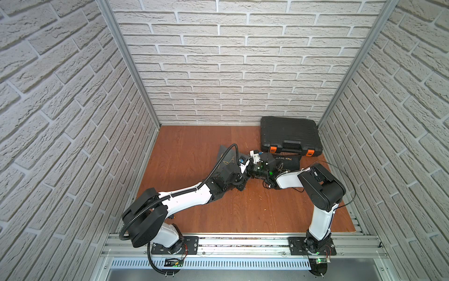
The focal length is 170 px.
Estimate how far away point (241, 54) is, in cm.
87.9
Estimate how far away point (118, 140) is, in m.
0.828
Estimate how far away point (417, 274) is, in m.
0.618
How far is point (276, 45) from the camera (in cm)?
84.6
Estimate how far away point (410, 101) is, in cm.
63.1
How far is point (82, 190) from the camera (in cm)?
63.0
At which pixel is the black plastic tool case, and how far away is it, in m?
(303, 132), 1.125 m
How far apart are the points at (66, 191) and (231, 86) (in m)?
0.880
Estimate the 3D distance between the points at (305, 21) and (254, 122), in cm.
64.2
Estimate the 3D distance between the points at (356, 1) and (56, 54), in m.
1.129
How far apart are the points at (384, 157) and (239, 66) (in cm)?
81.2
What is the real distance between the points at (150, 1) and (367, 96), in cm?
108.8
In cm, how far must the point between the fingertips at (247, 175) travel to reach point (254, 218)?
21.3
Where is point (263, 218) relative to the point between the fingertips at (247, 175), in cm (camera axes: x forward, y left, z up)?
-0.7, -8.1, -20.8
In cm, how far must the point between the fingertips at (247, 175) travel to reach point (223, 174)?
23.3
